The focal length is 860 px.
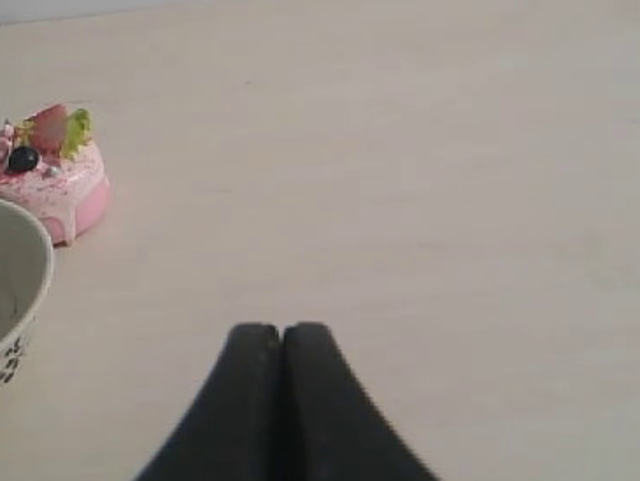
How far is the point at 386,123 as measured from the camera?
1.677ft

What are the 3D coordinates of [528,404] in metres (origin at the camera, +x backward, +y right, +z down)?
(-0.347, 0.080, 0.062)

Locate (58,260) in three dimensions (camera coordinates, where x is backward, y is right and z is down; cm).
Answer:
(-42.0, -12.8, 1.0)

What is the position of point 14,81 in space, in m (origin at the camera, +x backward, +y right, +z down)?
(-0.568, -0.206, -0.107)

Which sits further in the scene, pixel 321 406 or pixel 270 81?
pixel 270 81

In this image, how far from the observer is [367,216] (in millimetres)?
441

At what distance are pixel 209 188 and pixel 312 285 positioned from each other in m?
0.096

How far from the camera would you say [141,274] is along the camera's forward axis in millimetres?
411

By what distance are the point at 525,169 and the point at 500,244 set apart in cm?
6.7

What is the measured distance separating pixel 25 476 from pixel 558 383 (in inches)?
8.11

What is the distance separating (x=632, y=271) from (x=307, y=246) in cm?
14.8

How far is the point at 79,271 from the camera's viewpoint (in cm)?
41.4

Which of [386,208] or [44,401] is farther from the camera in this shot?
[386,208]

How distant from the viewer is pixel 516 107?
519 millimetres

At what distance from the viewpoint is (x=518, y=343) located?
0.372 meters

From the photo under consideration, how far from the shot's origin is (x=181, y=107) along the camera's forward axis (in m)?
0.534

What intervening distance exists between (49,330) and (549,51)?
0.370 metres

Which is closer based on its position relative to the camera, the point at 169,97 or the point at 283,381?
the point at 283,381

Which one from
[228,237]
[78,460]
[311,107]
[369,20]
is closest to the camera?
[78,460]

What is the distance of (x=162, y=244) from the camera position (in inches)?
16.86

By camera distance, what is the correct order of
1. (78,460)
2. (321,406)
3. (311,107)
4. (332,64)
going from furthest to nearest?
(332,64) > (311,107) > (78,460) > (321,406)

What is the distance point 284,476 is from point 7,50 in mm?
575

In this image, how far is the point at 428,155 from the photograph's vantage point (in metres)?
0.483
